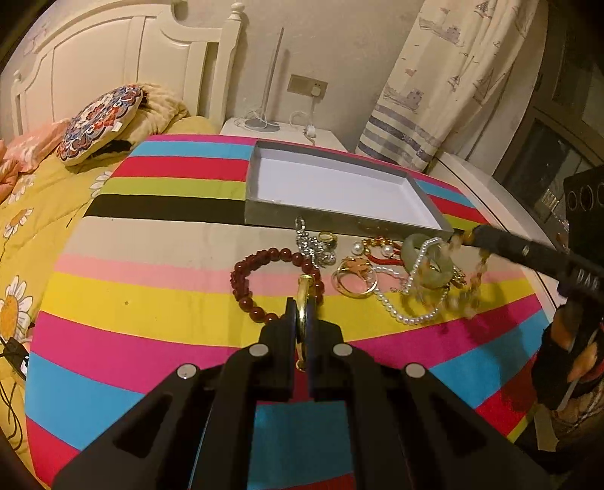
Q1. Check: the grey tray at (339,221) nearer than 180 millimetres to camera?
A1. No

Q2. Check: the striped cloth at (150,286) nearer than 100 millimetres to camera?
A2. No

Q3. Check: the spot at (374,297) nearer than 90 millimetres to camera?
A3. No

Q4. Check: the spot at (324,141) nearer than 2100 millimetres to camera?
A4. Yes

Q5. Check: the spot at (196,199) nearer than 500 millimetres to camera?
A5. Yes

